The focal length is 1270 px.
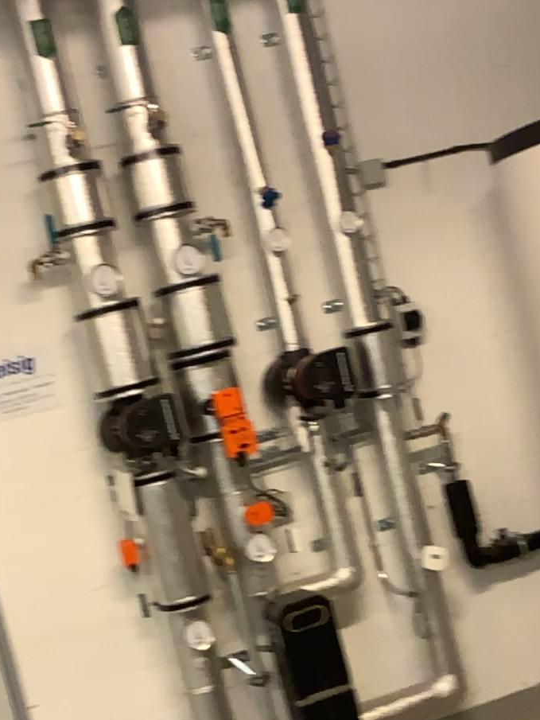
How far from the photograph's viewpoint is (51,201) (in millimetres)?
3927

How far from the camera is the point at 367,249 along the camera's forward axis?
439cm

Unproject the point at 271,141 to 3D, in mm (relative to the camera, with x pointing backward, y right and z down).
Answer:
(-4271, 3, -721)

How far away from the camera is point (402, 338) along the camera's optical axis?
4388mm

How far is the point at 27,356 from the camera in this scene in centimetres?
398

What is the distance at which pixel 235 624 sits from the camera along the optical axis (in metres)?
4.10

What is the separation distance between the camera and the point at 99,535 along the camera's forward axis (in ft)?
13.2

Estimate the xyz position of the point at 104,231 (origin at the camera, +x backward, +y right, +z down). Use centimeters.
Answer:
(-396, -51, -40)

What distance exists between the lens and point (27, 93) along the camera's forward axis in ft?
13.2

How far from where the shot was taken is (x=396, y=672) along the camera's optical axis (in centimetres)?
436

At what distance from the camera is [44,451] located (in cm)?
398

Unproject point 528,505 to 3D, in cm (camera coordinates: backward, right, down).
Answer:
(-460, 93, 53)
